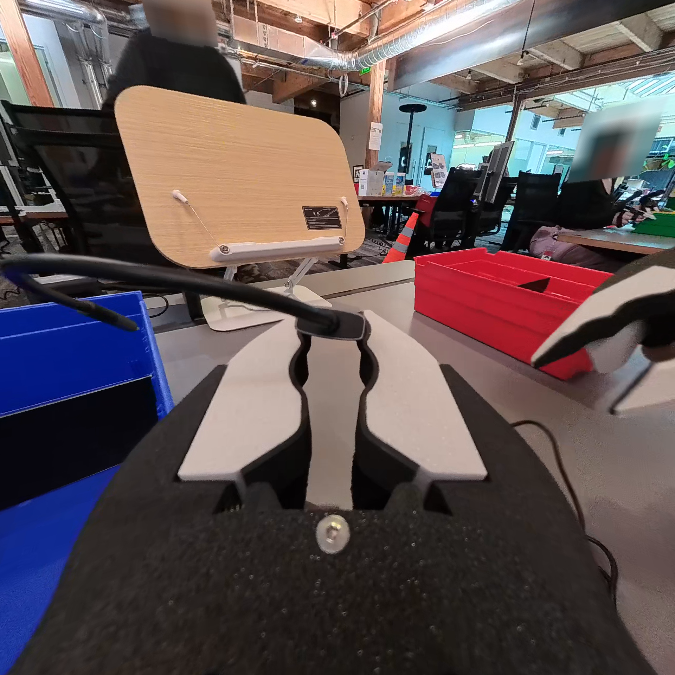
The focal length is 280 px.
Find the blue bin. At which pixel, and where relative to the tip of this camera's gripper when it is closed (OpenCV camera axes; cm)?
[69, 350], offset (-27.4, 2.4, 14.8)

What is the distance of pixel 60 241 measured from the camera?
2129 millimetres

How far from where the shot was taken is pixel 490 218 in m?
3.48

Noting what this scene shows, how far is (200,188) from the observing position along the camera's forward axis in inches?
15.01

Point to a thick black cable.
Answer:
(175, 279)

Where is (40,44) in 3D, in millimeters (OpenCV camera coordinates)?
(-3998, -3937, 3809)

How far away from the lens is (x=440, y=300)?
488mm

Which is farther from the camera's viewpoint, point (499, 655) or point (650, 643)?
point (650, 643)

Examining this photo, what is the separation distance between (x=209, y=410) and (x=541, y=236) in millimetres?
2425

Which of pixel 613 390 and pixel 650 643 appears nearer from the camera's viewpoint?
pixel 650 643

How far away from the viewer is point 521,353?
0.40 metres

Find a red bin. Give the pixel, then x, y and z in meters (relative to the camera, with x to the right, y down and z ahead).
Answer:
(500, 292), at (0.224, -0.062, 0.389)

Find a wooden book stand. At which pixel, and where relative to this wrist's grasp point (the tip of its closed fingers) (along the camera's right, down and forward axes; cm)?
[237, 175], offset (-14.3, -22.4, 26.7)

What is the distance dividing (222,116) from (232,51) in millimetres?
6390

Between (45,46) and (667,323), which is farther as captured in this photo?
(45,46)

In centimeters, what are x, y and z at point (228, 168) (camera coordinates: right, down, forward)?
(-15.5, -24.0, 40.3)

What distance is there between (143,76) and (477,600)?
1302 mm

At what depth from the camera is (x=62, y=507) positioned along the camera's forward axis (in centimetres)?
20.4

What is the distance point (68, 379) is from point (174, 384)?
9.9 centimetres

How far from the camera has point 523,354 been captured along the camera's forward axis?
0.39 metres

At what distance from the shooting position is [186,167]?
1.227 ft
